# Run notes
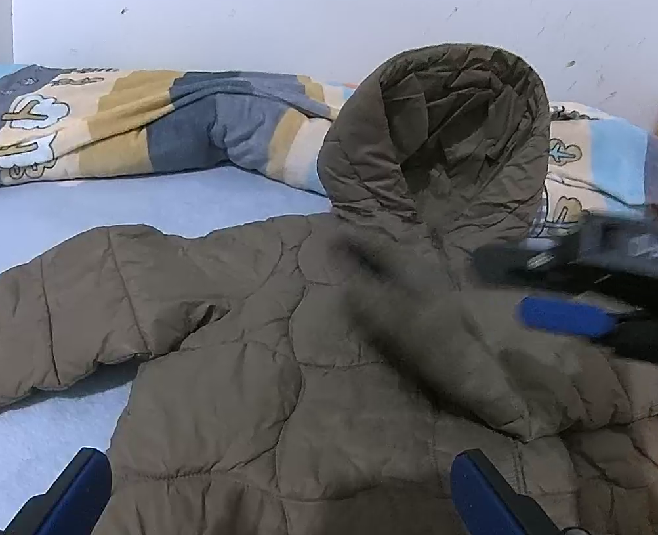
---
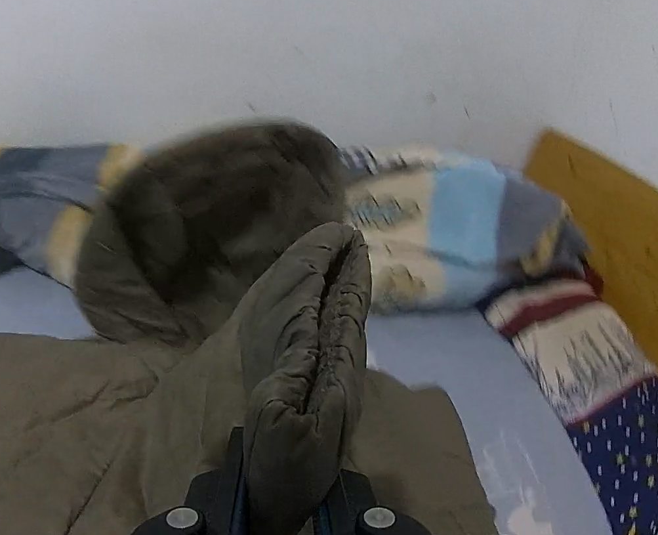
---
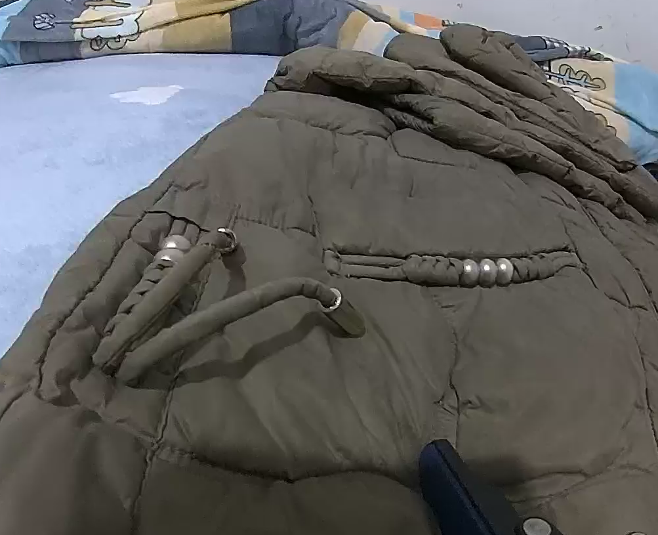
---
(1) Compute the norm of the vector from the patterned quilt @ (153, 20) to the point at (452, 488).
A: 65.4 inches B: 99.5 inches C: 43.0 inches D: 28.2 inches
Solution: D: 28.2 inches
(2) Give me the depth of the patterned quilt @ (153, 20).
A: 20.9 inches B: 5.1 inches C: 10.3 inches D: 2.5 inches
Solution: A: 20.9 inches
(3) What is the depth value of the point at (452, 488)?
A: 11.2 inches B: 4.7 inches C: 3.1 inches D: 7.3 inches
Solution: C: 3.1 inches
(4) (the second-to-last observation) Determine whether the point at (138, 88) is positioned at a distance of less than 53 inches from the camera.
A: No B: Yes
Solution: B: Yes
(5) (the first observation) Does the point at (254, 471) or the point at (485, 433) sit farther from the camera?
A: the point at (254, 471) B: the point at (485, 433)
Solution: B: the point at (485, 433)
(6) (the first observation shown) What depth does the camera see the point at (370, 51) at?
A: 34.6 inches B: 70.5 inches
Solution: A: 34.6 inches
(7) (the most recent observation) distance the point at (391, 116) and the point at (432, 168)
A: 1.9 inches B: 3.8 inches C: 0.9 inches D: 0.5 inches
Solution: B: 3.8 inches
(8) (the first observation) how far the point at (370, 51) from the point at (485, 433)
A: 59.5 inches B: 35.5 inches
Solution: B: 35.5 inches
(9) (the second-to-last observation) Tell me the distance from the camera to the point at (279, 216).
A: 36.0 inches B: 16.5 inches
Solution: B: 16.5 inches
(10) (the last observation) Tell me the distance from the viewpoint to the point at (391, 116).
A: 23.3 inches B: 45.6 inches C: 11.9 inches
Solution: C: 11.9 inches
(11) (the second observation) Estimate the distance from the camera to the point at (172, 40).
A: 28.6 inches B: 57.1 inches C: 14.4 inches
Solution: A: 28.6 inches
